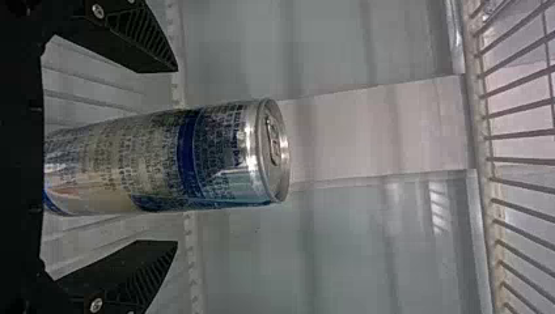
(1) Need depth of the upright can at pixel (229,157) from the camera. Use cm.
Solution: The upright can at pixel (229,157) sits about 11.9cm away.
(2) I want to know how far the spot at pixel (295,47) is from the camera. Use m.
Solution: Roughly 0.299m from the viewpoint.
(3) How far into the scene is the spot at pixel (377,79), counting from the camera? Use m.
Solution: Roughly 0.281m.
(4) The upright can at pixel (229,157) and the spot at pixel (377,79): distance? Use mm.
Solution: They're about 213mm apart.
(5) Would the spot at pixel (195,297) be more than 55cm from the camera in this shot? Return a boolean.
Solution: False
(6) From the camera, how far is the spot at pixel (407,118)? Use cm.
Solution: 25.7cm from the camera.
